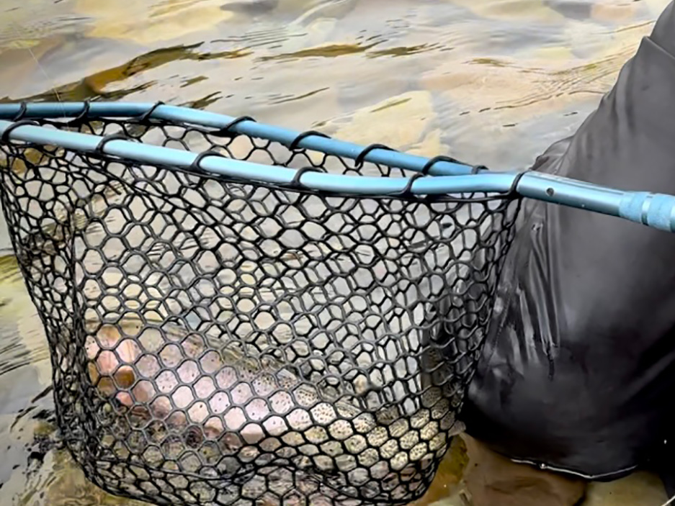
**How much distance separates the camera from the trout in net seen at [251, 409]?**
About 144 centimeters.

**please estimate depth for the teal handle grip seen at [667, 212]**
About 115 centimeters.

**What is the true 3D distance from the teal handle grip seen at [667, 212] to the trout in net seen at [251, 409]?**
About 51 centimeters.

